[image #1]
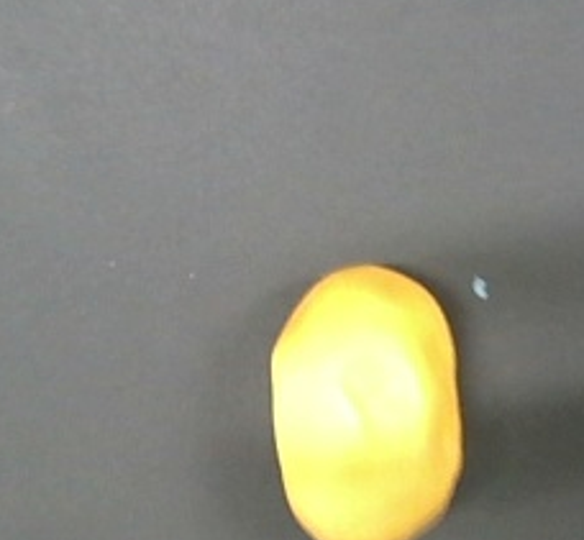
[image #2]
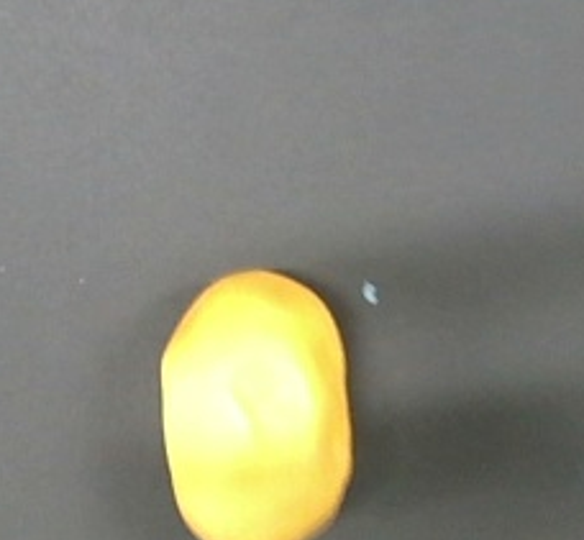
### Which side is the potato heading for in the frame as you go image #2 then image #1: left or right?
right

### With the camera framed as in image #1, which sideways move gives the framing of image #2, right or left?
right

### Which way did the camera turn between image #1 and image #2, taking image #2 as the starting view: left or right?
left

